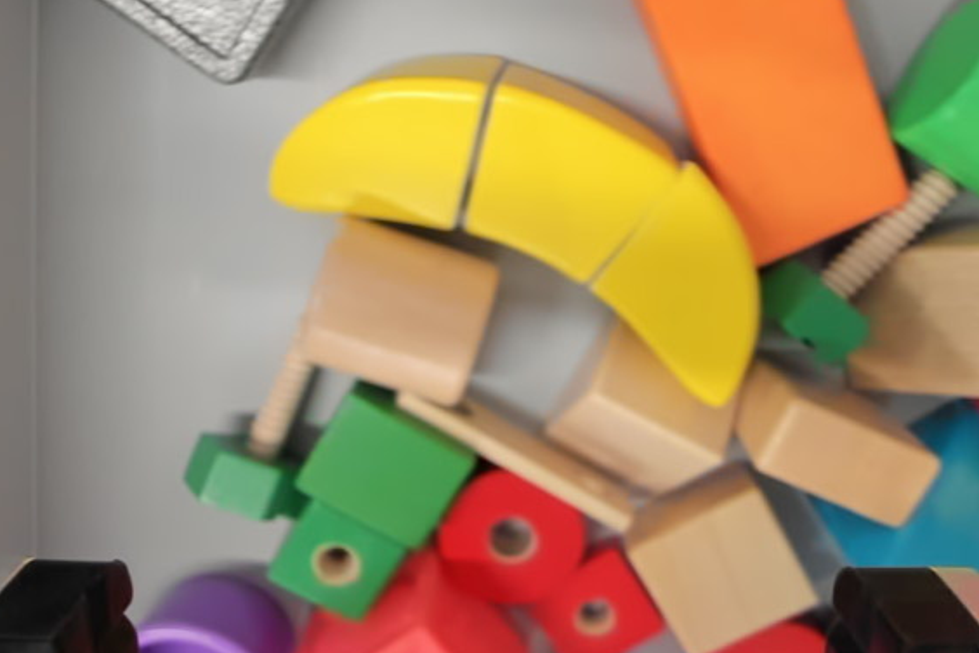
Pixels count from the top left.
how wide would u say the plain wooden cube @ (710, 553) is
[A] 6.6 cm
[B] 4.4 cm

B

